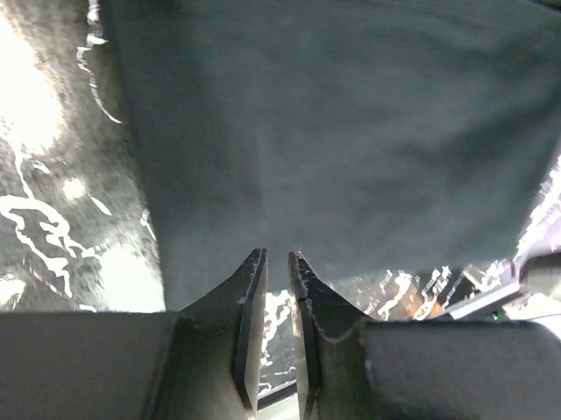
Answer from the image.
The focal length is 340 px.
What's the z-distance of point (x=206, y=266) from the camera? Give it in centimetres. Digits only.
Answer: 17.9
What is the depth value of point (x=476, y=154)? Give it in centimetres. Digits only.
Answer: 19.0
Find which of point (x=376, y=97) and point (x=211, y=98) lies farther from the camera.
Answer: point (x=376, y=97)
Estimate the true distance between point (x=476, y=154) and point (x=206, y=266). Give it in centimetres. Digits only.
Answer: 16.1
